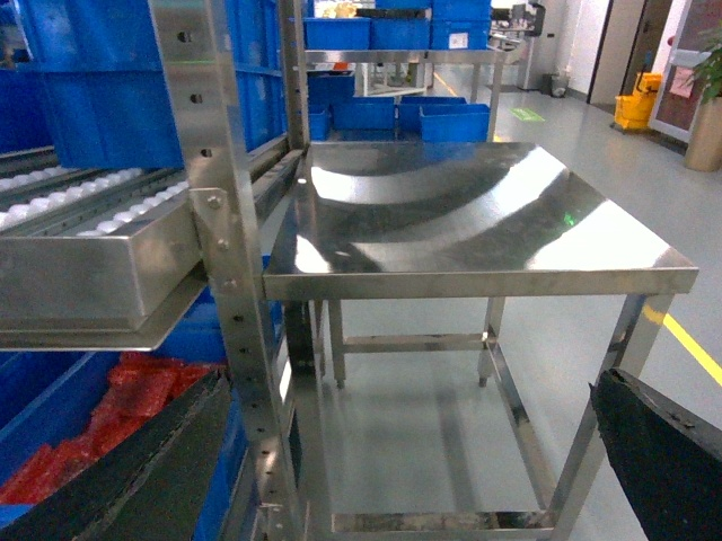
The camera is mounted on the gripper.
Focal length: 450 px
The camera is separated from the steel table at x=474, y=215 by 70.7cm.
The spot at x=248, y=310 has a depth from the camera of 52.6cm.
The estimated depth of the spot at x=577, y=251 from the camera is 59.8cm.
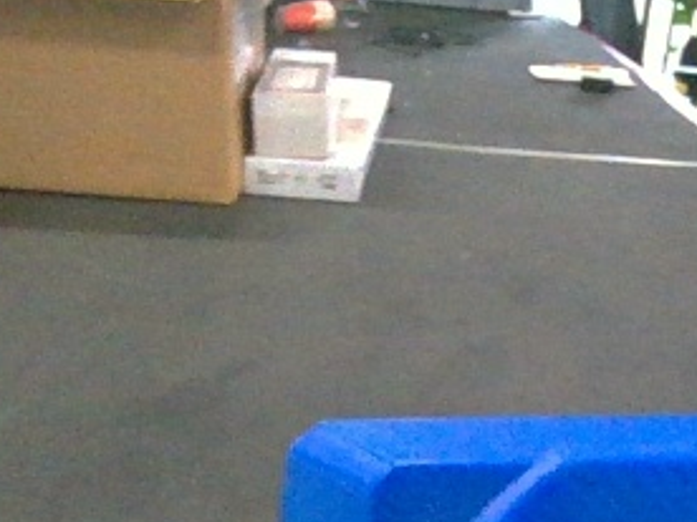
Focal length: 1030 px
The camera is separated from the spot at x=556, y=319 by 98.4cm.
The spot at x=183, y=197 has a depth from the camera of 126.3cm.
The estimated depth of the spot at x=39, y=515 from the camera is 65.8cm.
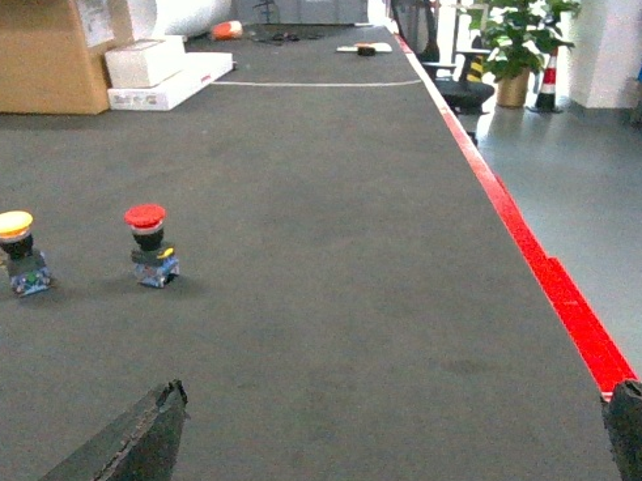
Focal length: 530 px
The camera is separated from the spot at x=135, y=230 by 51.6cm.
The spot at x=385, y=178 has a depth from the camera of 83.7cm.
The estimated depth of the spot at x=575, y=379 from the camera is 41.0cm.
